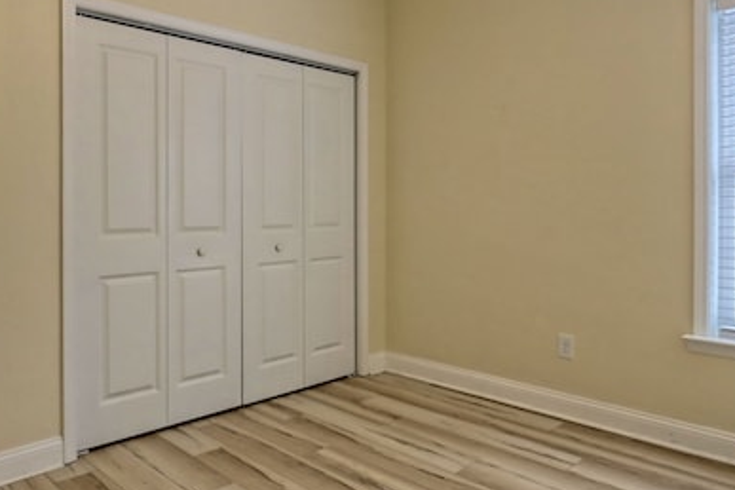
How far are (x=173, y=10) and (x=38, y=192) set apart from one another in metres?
1.14

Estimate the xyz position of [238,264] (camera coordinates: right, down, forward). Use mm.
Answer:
(-745, 109, 3256)

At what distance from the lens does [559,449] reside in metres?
2.84

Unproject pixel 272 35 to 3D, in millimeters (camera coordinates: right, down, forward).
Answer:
(-566, -1243, 3285)

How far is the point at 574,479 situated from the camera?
2.53 metres

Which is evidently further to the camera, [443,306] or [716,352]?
[443,306]

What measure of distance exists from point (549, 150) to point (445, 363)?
1.49 m

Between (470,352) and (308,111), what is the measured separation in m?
1.81

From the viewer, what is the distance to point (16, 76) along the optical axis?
2.31 m

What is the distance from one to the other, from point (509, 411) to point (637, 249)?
1.13 meters

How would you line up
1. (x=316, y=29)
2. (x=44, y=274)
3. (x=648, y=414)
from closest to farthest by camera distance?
(x=44, y=274), (x=648, y=414), (x=316, y=29)

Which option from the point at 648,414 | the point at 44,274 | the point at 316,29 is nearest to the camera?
the point at 44,274

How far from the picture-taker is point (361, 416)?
127 inches

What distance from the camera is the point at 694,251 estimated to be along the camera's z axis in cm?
276

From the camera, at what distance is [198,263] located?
10.0 ft

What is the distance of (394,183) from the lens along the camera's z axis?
158 inches

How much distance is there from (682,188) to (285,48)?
7.39ft

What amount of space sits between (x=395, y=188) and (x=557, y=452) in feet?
6.39

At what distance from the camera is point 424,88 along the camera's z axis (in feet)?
12.4

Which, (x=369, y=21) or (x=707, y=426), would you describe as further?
(x=369, y=21)

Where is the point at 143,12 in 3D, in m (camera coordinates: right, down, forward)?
(-1.10, -1.14, 2.68)

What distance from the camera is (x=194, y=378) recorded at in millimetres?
3084
